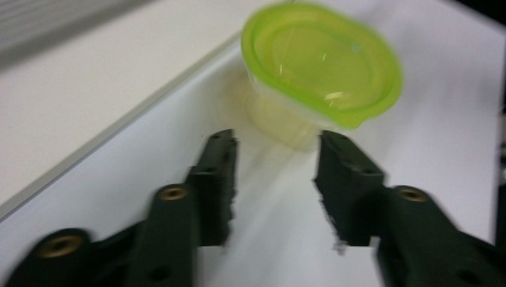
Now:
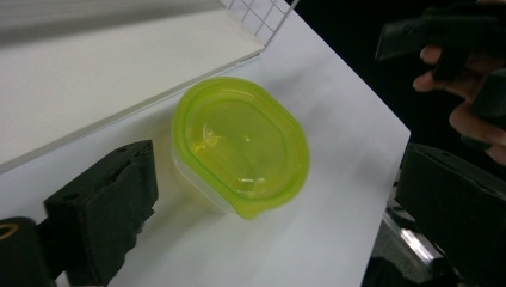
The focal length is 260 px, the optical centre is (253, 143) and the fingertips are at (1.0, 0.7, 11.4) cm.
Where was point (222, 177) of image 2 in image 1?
[310, 94]
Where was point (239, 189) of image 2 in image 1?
[331, 103]
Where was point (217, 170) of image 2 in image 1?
[302, 89]
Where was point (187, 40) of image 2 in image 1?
out of view
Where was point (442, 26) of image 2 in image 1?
out of view
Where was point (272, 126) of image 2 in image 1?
[345, 41]
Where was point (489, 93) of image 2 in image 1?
out of view
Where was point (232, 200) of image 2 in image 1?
[329, 113]
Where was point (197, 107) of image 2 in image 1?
[261, 37]
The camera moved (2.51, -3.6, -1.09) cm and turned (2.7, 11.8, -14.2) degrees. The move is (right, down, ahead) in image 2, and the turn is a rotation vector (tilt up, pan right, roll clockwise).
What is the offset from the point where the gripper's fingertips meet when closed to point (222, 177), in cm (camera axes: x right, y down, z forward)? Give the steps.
In image 1: (310, 94)
Lens distortion: small
With the camera's turn undone = (310, 94) rotated by (-2.7, -11.8, 14.2) degrees = (264, 116)
Shift in y = 116 - 177 = -61 px
Pixels from centre = 116 - 143 = -27 px
Depth = (focal length * move down - pixels from centre * move ahead) / shift = (260 * (-3.6) - (-27) * (-1.09)) / (-61) = (-936 - 29.43) / (-61) = -965.43 / (-61) = 15.8 cm
Right of the camera = (x - centre x) * depth / focal length = (222 - 253) * 15.8 / 260 = -1.9 cm
Down from the camera = (y - centre y) * depth / focal length = (177 - 143) * 15.8 / 260 = 2.1 cm
From the fingertips = (right, down, depth) - fingertips = (-1.9, 2.1, 15.8) - (1.0, 0.7, 11.4) = (-2.9, 1.4, 4.4) cm
Between the fingers? no
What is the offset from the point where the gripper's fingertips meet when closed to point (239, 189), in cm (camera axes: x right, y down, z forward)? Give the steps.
In image 1: (331, 103)
Lens distortion: small
With the camera's turn undone = (331, 103) rotated by (-2.7, -11.8, 14.2) degrees = (281, 130)
Shift in y = 130 - 189 = -59 px
Pixels from centre = 130 - 143 = -13 px
Depth = (focal length * move down - pixels from centre * move ahead) / shift = (260 * (-3.6) - (-13) * (-1.09)) / (-59) = (-936 - 14.17) / (-59) = -950.17 / (-59) = 16.1 cm
Right of the camera = (x - centre x) * depth / focal length = (239 - 253) * 16.1 / 260 = -0.9 cm
Down from the camera = (y - centre y) * depth / focal length = (189 - 143) * 16.1 / 260 = 2.8 cm
From the fingertips = (right, down, depth) - fingertips = (-0.9, 2.8, 16.1) - (1.0, 0.7, 11.4) = (-1.9, 2.1, 4.7) cm
Between the fingers? no
